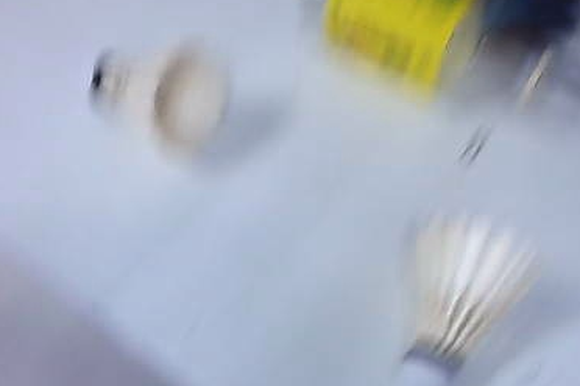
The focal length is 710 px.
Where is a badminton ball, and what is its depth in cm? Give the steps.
Position in the image: (170, 95)
Edges: (136, 126), (191, 47)
Size in pixels = sqrt((191 - 136)**2 + (126 - 47)**2) = 96 px
Real size ~ 5.5 cm
Depth = focal length * real size / size in pixels = 710 * 5.5 / 96 = 40.7 cm
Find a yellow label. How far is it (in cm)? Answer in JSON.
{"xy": [398, 7], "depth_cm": 42.9}
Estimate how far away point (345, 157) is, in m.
0.438
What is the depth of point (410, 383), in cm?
36.1
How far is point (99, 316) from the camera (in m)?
0.372
